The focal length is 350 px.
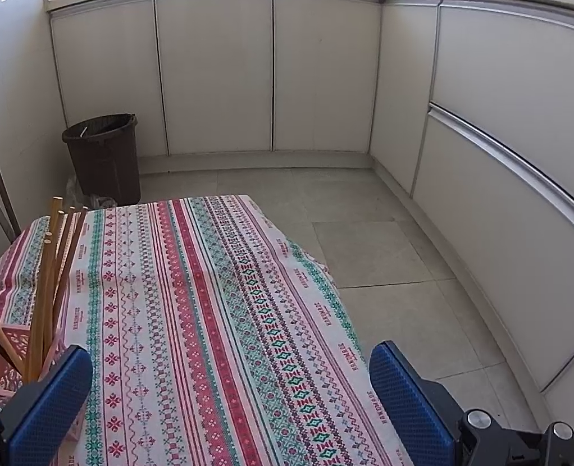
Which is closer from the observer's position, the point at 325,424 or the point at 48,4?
the point at 325,424

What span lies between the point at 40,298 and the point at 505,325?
2.731ft

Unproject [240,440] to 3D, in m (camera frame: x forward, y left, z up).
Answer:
(0.280, 0.037, -0.193)

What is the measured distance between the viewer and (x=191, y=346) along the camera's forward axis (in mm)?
367

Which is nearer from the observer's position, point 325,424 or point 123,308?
point 325,424

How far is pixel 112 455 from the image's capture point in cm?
24.5

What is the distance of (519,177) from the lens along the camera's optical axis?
23.46 inches

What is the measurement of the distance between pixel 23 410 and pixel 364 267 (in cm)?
91.0

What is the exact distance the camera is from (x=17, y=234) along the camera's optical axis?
26.81 inches

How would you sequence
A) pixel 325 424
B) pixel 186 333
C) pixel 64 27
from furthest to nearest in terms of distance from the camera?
pixel 64 27, pixel 186 333, pixel 325 424

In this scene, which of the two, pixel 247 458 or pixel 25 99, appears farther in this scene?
pixel 25 99

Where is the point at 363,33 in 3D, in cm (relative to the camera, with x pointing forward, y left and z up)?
(110.2, -30.4, 72.5)

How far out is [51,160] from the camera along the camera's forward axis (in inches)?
38.40

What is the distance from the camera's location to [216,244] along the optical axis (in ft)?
1.697

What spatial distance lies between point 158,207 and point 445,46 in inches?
32.69

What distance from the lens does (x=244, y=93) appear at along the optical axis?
1175mm

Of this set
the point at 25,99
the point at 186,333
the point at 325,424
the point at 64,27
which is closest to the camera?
the point at 325,424

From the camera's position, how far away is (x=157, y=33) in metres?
0.988

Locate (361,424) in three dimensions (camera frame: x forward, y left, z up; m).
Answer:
(0.301, -0.080, -0.186)

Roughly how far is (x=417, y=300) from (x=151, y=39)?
3.789ft

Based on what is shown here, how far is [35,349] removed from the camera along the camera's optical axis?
219 mm

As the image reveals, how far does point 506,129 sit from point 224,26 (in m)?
0.919

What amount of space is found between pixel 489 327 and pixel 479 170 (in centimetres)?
37.3
